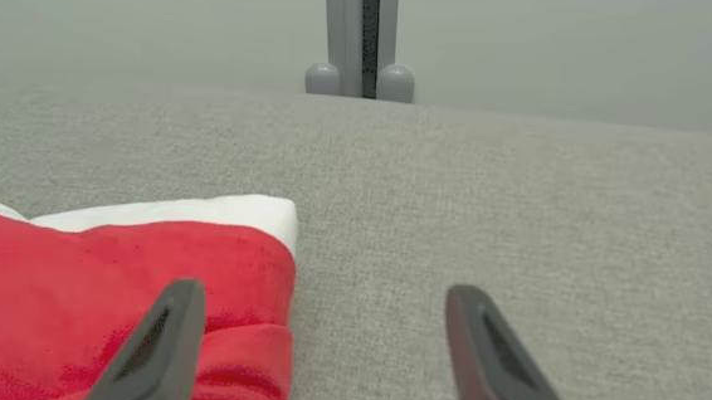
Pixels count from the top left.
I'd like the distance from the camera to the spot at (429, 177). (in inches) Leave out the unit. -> 11.9
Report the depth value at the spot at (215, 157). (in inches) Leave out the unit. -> 12.3
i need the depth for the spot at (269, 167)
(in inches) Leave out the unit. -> 12.0
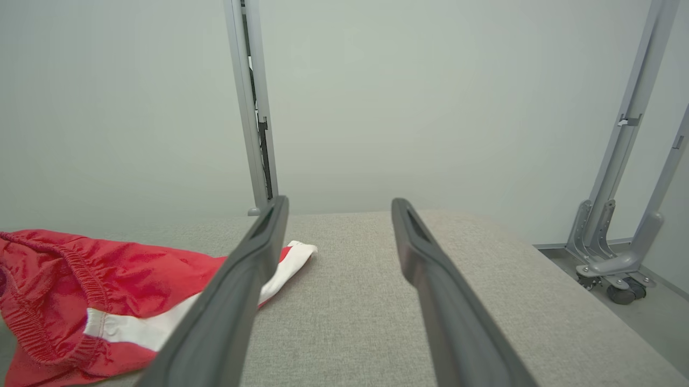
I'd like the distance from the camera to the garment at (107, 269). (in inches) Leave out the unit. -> 9.8
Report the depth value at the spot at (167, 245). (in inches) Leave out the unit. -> 15.1
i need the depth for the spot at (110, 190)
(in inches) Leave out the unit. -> 28.6
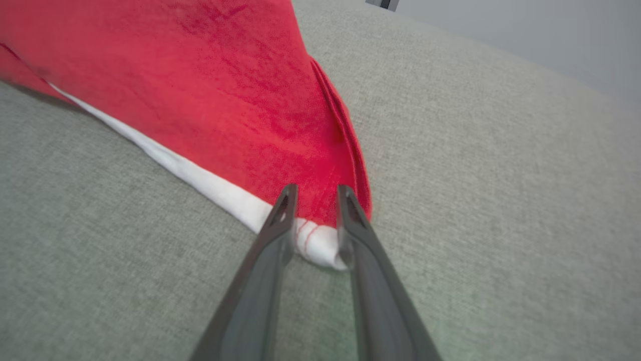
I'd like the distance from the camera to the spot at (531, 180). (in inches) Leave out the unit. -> 5.4
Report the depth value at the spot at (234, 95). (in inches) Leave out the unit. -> 4.4
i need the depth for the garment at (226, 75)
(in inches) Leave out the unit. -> 4.4
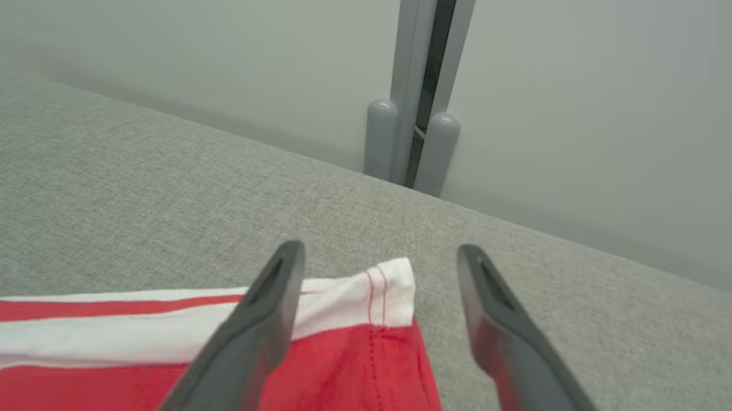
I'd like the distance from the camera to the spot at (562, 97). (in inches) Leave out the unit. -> 16.1
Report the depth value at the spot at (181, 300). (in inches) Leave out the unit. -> 6.6
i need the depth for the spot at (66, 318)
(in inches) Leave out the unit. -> 6.2
